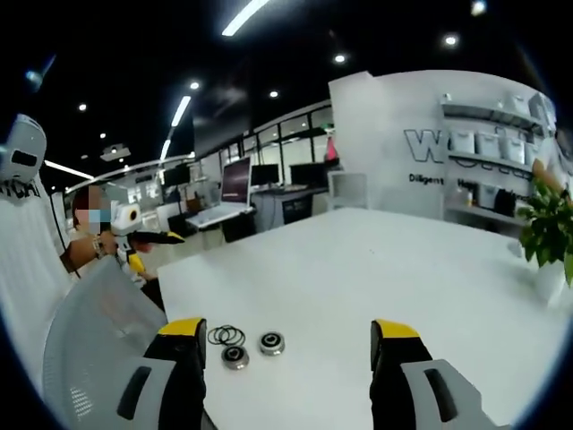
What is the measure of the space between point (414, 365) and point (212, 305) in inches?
15.65

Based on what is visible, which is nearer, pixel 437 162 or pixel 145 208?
pixel 437 162

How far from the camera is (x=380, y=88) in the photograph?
1989 millimetres

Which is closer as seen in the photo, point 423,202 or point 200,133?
point 200,133

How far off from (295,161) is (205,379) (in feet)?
13.241

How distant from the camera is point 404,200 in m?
1.190

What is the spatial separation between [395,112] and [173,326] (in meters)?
2.983

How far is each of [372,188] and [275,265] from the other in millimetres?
2398

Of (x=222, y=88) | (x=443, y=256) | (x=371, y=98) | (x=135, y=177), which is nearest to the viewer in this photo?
(x=443, y=256)

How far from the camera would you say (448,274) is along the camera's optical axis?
1.200ft

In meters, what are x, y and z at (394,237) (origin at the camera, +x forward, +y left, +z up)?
(0.660, -0.413, -0.043)

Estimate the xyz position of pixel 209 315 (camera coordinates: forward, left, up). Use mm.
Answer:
(336, 165, -184)

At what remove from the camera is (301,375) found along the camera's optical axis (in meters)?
0.205

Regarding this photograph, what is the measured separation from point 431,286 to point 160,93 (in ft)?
11.415

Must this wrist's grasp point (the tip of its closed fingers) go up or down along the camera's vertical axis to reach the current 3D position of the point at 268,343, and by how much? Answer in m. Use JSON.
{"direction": "down", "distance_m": 0.119}

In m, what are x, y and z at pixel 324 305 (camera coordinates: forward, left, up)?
(0.358, -0.072, -0.159)

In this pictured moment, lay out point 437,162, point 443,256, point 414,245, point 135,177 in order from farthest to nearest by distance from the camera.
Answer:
1. point 135,177
2. point 437,162
3. point 414,245
4. point 443,256

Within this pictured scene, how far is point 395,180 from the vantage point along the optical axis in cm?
228.8

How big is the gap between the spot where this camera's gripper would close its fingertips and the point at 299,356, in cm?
17.9

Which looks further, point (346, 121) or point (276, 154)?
point (276, 154)

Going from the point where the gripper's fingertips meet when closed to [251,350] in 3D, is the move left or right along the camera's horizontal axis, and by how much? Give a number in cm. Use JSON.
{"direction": "left", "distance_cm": 6.5}

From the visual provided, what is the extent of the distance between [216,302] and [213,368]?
0.181 metres

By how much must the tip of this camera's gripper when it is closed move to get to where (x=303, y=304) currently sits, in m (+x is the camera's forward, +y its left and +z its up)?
(0.243, -0.025, -0.098)

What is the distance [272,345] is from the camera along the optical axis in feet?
0.824

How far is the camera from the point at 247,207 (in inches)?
31.90

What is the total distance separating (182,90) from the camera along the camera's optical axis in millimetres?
1975

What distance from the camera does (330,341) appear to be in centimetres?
26.3
